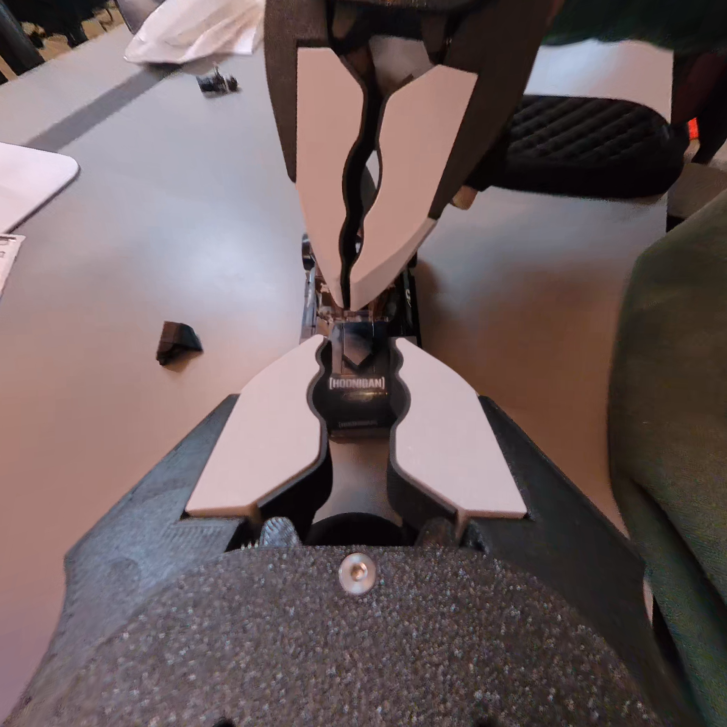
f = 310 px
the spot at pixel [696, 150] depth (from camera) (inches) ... 24.8
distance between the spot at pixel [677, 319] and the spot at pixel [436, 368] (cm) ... 13.9
